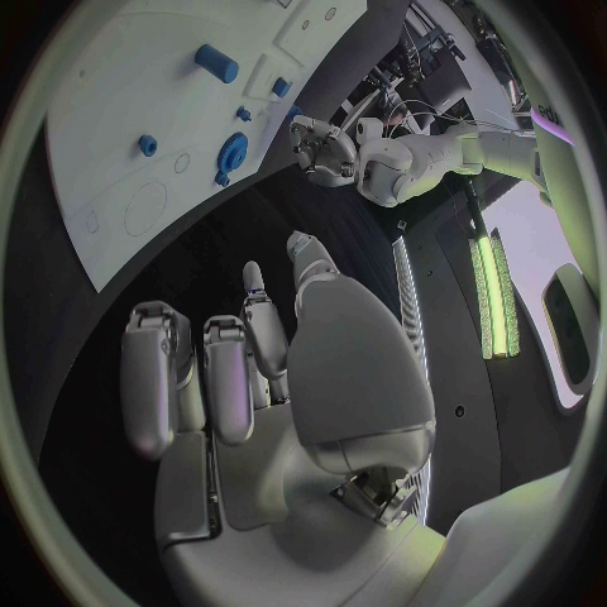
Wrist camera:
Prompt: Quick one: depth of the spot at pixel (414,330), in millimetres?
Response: Approximately 1479 mm

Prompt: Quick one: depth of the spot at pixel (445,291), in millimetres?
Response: Approximately 1358 mm

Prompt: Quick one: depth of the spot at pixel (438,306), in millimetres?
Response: Approximately 1367 mm

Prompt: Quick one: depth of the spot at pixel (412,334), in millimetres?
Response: Approximately 1465 mm

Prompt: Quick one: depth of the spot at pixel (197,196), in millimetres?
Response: Approximately 235 mm

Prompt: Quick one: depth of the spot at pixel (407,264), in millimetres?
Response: Approximately 2009 mm

